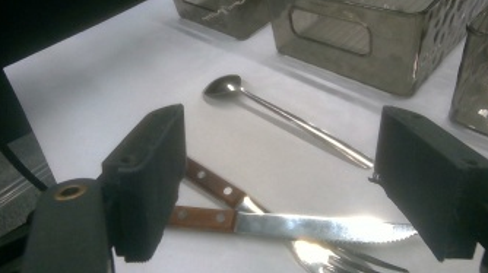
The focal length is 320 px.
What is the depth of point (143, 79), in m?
0.37
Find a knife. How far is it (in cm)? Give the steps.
Pixel: (292, 227)
Endpoints: (292, 237), (293, 214)
Size in pixels = sqrt((293 - 292)^2 + (237 - 214)^2) = 23 px
Real size ≈ 1.3 cm
Depth = focal length * real size / size in pixels = 320 * 1.3 / 23 = 18.1 cm
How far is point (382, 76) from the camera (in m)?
0.26
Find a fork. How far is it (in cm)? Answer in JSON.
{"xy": [329, 260], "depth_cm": 17.8}
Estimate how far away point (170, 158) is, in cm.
8.6
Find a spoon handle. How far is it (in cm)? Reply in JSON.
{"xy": [349, 152], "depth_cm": 23.2}
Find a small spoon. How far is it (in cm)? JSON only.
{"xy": [225, 86], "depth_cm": 31.9}
